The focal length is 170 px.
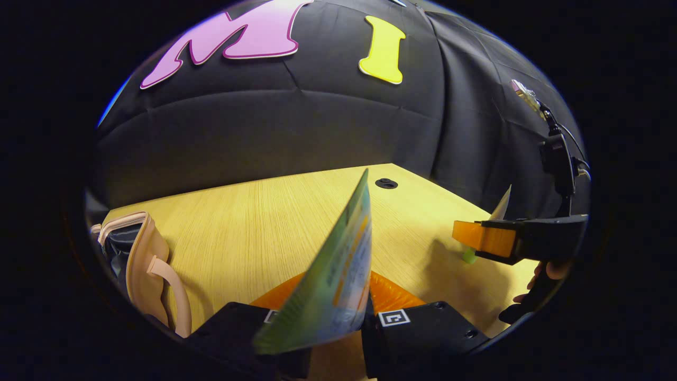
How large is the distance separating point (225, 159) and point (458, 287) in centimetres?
50.1

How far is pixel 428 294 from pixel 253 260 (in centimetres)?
24.4

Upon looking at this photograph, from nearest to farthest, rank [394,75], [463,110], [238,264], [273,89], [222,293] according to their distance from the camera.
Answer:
[222,293], [238,264], [273,89], [394,75], [463,110]

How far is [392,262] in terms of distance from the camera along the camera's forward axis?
213mm

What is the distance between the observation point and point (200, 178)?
0.288m

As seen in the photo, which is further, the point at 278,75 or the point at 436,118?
the point at 436,118

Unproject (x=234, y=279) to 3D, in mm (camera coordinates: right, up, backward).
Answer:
(-137, -130, -167)

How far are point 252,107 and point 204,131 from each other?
0.380 ft

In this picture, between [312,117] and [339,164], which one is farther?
[339,164]

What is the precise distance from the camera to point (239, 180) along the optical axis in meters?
0.343

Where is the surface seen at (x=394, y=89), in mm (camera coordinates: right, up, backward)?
(157, 326, -364)

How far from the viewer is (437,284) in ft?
0.557

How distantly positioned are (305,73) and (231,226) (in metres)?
0.361

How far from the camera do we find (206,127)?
0.238 meters

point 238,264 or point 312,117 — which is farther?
point 312,117

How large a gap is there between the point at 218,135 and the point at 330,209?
0.295 metres

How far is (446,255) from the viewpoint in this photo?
221 millimetres

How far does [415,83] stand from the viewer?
0.379 meters

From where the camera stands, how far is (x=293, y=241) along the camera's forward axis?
244mm

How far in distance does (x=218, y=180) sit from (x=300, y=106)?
259 mm

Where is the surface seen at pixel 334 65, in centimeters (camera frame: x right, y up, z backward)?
(-0.8, 31.3, -26.7)

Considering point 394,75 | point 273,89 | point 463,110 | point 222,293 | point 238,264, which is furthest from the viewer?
point 463,110

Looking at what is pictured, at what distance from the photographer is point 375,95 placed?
35.2cm
